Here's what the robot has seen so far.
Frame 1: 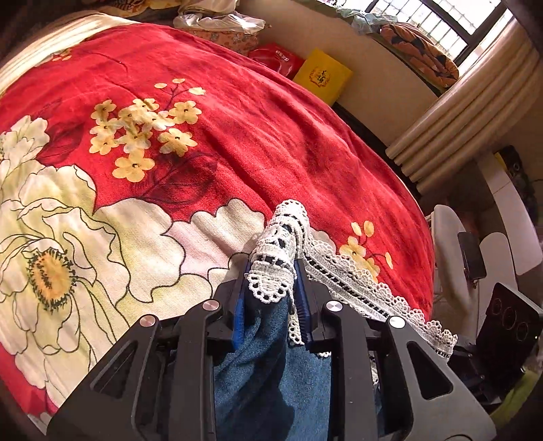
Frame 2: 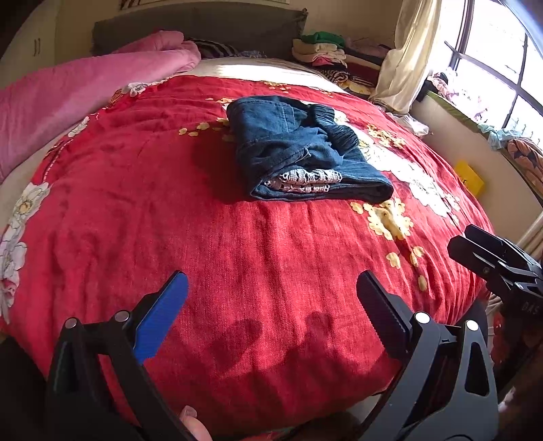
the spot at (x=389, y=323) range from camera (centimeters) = 6.9
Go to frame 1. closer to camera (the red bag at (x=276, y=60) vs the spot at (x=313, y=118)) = spot at (x=313, y=118)
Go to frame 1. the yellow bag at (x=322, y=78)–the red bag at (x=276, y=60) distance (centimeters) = 32.6
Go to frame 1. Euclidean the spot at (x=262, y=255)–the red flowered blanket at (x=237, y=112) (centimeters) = 13.2
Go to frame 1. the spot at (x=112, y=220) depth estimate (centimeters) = 9.9
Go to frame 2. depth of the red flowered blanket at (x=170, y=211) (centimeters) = 17.6
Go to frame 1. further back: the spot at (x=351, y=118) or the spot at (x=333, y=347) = spot at (x=351, y=118)
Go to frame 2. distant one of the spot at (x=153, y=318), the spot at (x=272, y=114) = spot at (x=272, y=114)
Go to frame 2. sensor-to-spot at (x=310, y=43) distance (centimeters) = 135.1
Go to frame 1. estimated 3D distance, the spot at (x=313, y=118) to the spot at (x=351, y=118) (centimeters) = 127.5
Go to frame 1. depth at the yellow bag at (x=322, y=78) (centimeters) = 99.1
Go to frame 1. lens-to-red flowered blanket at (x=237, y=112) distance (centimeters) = 16.7
